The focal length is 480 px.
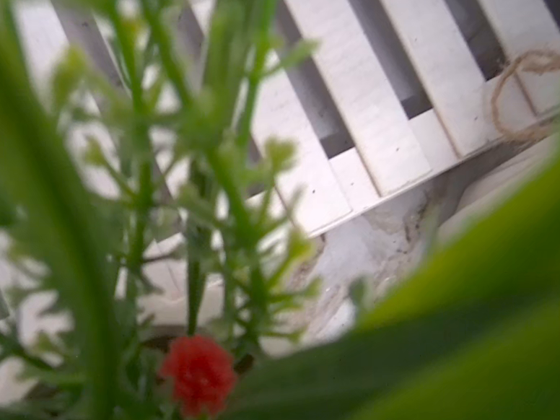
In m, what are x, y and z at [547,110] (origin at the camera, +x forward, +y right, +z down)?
(0.196, 0.088, -0.029)

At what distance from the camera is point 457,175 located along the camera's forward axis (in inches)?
7.57

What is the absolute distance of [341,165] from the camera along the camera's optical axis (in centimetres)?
17.4

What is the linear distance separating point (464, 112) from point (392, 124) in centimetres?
2.6

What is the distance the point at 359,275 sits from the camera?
18.0 cm

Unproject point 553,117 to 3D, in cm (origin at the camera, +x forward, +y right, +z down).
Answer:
(19.9, 9.1, -2.7)

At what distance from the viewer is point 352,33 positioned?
0.610 feet

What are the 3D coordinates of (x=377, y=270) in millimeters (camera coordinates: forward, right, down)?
(182, 33, 22)

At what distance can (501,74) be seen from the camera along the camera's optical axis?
194mm

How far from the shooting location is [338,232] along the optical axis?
18.1cm

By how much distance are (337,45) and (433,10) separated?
3.6 cm

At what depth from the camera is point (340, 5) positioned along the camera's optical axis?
187 mm

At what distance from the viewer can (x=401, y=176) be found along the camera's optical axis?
0.178 m

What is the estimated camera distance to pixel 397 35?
0.191 meters

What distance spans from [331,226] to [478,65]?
0.076 metres
